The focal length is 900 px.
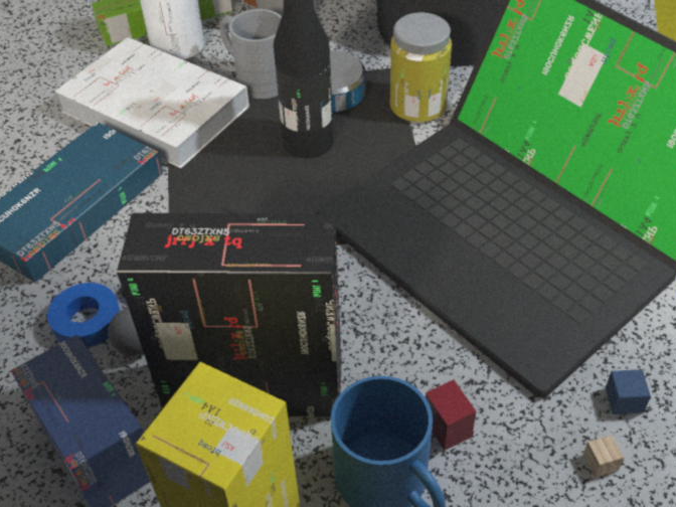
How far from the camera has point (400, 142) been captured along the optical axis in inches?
41.40

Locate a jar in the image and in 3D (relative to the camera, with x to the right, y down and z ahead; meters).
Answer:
(419, 66), at (0.092, -0.210, 1.006)

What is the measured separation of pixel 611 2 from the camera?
1.232 m

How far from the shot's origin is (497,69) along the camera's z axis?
1.001m

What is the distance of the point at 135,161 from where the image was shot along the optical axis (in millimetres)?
991

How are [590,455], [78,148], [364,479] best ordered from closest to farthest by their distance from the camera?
1. [364,479]
2. [590,455]
3. [78,148]

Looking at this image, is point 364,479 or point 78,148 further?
point 78,148

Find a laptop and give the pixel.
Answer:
(559,184)

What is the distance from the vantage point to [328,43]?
94.9cm

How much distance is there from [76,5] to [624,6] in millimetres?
758

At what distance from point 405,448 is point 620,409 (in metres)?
0.196

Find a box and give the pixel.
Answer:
(63,200)

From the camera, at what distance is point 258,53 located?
1061 mm

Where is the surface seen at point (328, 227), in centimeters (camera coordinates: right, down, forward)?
(-0.7, -2.0, 68.8)

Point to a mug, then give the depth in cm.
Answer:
[383,435], 79.2 cm

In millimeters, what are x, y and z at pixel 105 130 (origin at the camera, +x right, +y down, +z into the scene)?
(-264, -140, 1027)

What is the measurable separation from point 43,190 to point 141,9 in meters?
0.333

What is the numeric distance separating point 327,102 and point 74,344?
0.393 m

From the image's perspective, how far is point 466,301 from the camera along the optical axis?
2.878ft

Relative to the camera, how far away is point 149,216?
70.1cm
